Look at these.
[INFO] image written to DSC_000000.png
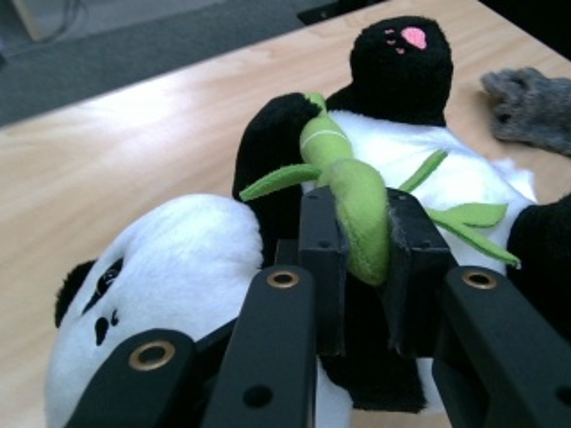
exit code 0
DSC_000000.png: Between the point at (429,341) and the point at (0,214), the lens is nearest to the point at (429,341).
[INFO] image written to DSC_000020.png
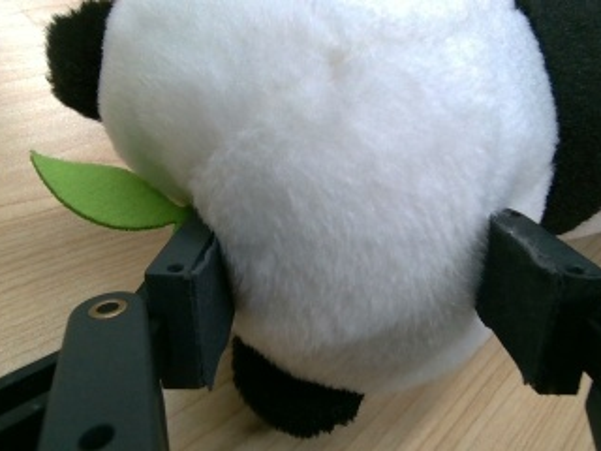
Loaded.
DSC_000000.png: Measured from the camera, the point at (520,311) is 2.4 inches away.
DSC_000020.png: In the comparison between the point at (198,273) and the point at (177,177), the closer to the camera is the point at (198,273).
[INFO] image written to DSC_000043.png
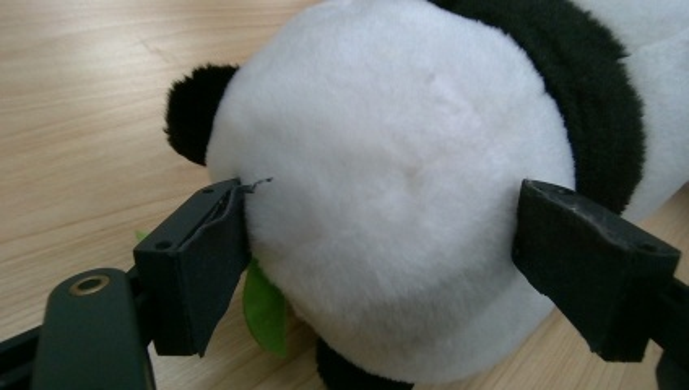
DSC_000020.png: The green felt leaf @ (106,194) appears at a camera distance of 3.8 inches.
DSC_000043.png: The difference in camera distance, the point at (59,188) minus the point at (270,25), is -5.0 inches.
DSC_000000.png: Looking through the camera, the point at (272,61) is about 16.0 inches away.
